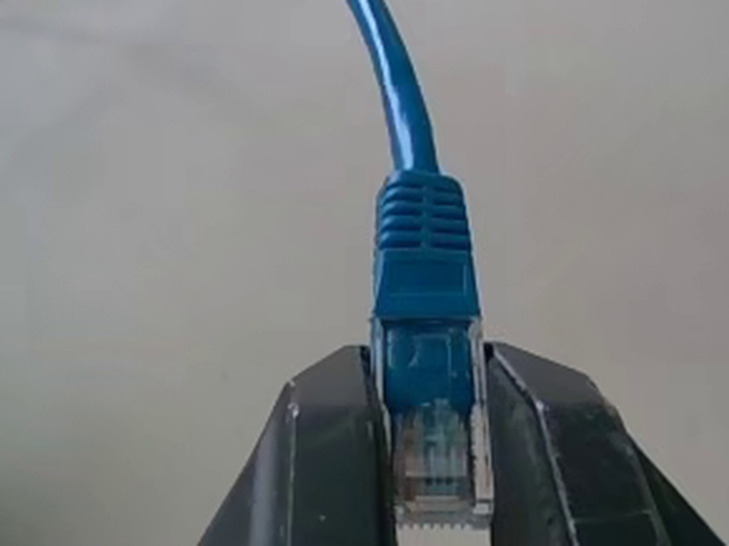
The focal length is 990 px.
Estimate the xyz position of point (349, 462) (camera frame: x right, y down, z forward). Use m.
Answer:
(-0.001, 0.014, 0.073)

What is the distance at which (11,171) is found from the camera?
0.711 feet

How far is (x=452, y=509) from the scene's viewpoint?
0.287ft

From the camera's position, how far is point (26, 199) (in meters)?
0.21

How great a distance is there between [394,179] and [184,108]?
0.412 ft

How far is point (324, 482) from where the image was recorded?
0.07 meters

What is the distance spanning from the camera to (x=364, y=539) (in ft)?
0.22

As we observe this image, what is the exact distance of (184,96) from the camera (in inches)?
9.18

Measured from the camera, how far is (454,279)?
0.343 feet

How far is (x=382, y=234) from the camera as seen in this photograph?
0.359 ft

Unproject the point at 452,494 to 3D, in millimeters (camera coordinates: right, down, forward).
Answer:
(8, 20, 88)

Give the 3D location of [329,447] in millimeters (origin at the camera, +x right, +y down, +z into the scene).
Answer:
(-3, 13, 75)

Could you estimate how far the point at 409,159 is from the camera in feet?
0.40
